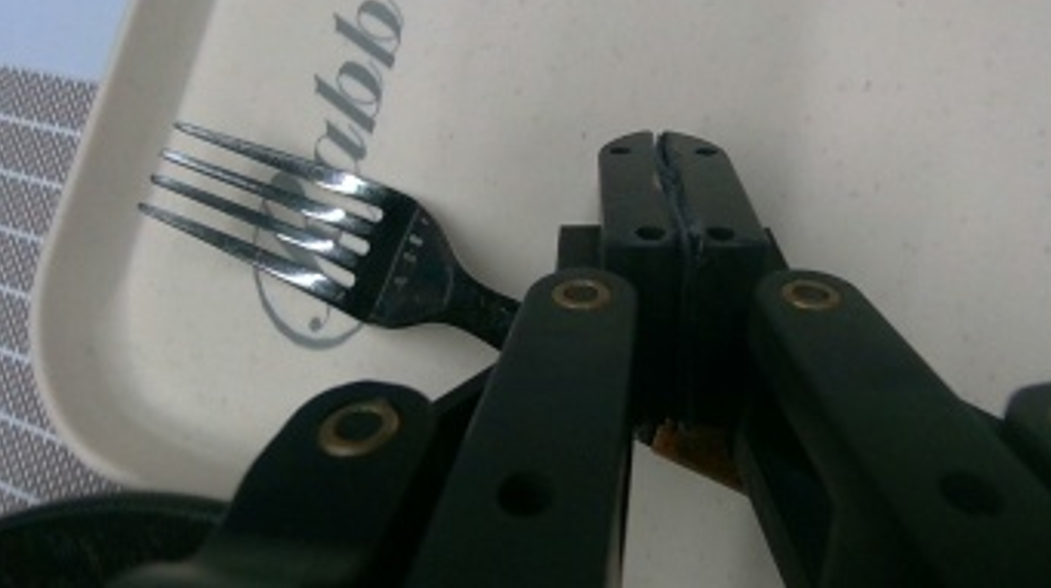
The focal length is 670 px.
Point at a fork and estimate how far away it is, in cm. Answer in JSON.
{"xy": [411, 287], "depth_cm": 12.1}
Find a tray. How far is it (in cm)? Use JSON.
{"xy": [950, 35], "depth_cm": 10.5}
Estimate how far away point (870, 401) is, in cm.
6.0
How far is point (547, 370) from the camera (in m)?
0.065
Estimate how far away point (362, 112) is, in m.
0.132
